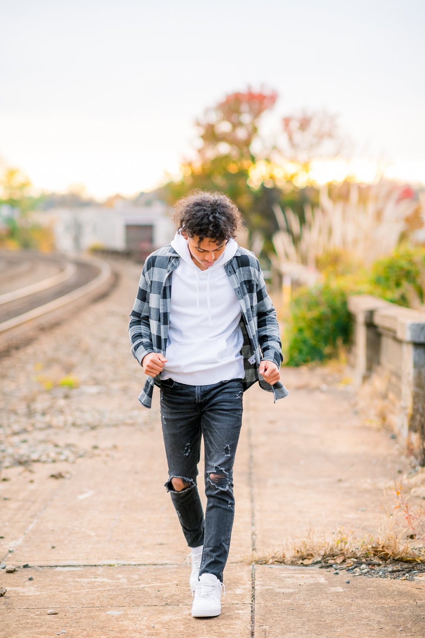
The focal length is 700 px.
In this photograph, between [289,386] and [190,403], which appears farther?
[289,386]

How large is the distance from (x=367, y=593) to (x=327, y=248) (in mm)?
8666

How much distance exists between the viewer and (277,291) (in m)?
16.4

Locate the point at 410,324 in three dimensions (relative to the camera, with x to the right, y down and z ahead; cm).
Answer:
(145, 4, 515)

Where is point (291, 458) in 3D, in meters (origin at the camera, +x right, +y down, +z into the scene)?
(0.61, 1.08, 5.47)

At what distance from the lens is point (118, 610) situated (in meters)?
3.10

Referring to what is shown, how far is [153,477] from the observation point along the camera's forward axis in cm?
515

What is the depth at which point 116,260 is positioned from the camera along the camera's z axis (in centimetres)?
4673

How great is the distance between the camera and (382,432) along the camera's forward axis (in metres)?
6.11

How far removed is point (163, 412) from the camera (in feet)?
10.5

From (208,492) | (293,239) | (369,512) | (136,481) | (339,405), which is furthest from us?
(293,239)

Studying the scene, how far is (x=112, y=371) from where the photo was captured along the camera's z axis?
32.2ft

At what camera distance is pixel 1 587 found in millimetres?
3382

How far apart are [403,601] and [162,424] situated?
1291 millimetres

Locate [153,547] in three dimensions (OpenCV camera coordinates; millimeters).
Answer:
(-326, 1264, 3899)

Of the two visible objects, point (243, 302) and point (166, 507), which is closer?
point (243, 302)

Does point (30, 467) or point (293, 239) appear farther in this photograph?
point (293, 239)

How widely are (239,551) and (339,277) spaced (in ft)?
20.8

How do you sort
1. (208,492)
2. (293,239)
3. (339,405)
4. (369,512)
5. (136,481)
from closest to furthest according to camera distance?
1. (208,492)
2. (369,512)
3. (136,481)
4. (339,405)
5. (293,239)

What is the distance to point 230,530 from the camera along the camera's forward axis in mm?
3099

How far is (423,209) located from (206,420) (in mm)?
7638

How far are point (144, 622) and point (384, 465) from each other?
2.70 metres

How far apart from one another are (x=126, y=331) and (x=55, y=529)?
9.75 m
